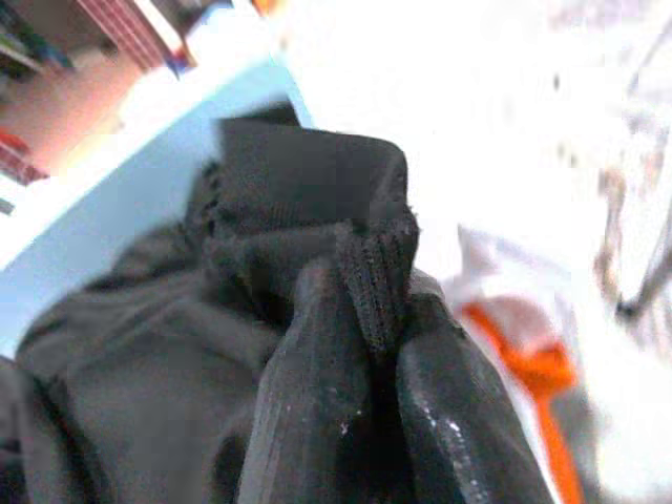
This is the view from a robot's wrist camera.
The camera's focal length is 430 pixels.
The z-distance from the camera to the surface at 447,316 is 0.070 m.
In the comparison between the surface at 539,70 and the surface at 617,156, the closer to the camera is the surface at 617,156.
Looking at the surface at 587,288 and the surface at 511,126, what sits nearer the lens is the surface at 587,288.
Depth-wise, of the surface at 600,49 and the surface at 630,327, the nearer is the surface at 630,327.
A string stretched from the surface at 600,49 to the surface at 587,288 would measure 0.631 m.
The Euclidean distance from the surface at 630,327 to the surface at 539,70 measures 0.675 m.
